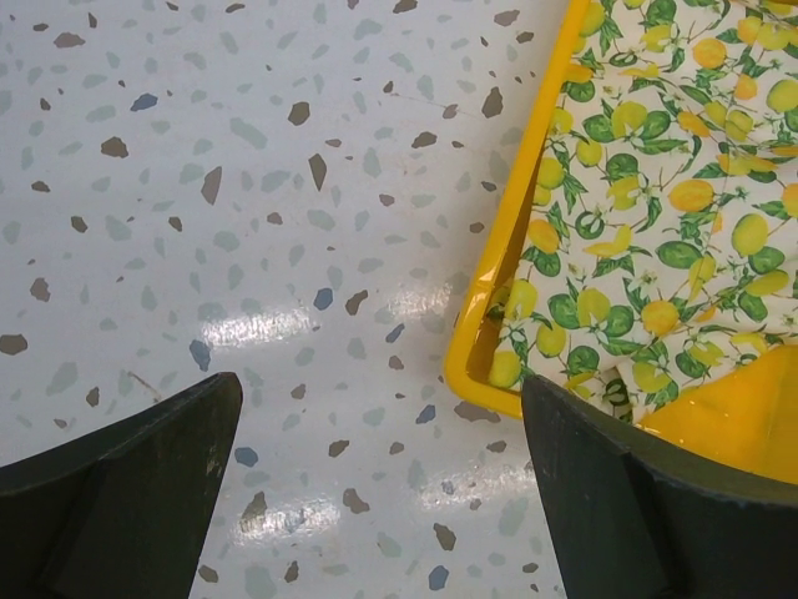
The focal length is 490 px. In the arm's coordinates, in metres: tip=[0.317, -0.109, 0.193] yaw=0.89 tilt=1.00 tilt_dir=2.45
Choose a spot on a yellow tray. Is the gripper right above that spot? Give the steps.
Yellow tray: at (469, 356)
Going straight down, the gripper lands at: (385, 382)
Offset right in the image ≈ 0.046 m
Offset up in the image ≈ 0.014 m
Image right, in the arm's axes = (cos(yaw), sin(yaw)) = (cos(0.89), sin(0.89)) = (0.629, 0.777)
Image up, in the arm's axes = (-sin(yaw), cos(yaw)) = (-0.777, 0.629)
Move = offset right * image right + offset up * image up = 0.046 * (0.629, 0.777) + 0.014 * (-0.777, 0.629) = (0.018, 0.045) m
Target = tip + move = (0.317, -0.109) + (0.018, 0.045) = (0.335, -0.064) m
Length of the move = sqrt(0.018^2 + 0.045^2) = 0.048 m
Lined up (within 0.02 m)? 0.048 >= 0.02, so no
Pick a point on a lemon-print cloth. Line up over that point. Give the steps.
Lemon-print cloth: at (655, 283)
Going straight down, the gripper lands at: (385, 382)
Offset right in the image ≈ 0.163 m
Offset up in the image ≈ 0.059 m
Image right, in the arm's axes = (cos(yaw), sin(yaw)) = (cos(0.89), sin(0.89)) = (0.629, 0.777)
Image up, in the arm's axes = (-sin(yaw), cos(yaw)) = (-0.777, 0.629)
Move = offset right * image right + offset up * image up = 0.163 * (0.629, 0.777) + 0.059 * (-0.777, 0.629) = (0.057, 0.164) m
Target = tip + move = (0.317, -0.109) + (0.057, 0.164) = (0.374, 0.055) m
Length of the move = sqrt(0.057^2 + 0.164^2) = 0.174 m
Lined up before moving (within 0.02 m)? 0.174 >= 0.02, so no
